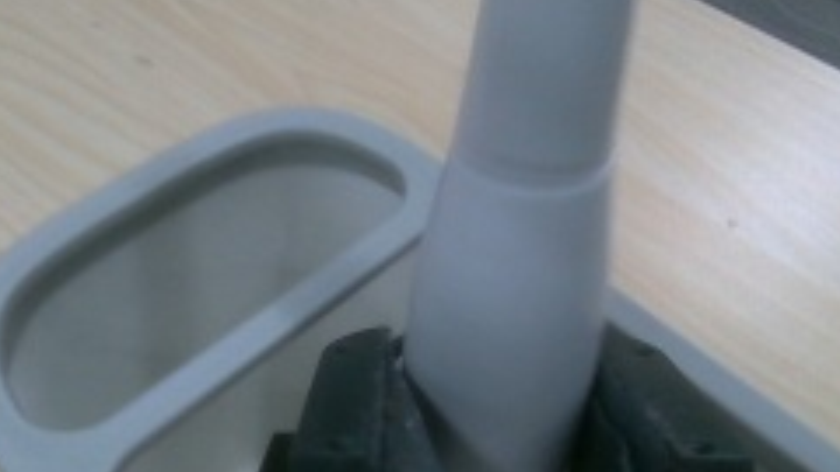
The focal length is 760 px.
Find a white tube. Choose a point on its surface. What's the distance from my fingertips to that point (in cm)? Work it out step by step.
Where the fingertips would meet: at (475, 383), depth ≈ 11.2 cm
White tube: at (512, 263), depth ≈ 8.1 cm
Ahead = object depth − fingertip depth = 8.1 − 11.2 = -3.1 cm
Right of the fingertips ≈ 0.2 cm
Down from the fingertips ≈ -1.4 cm
Straight-line distance = √(ahead² + right² + down²) = √((-3.1)² + 0.2² + (-1.4)²) = 3.4 cm
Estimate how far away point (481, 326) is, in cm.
8.4
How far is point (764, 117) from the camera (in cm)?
30.4
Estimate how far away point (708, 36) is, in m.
0.331
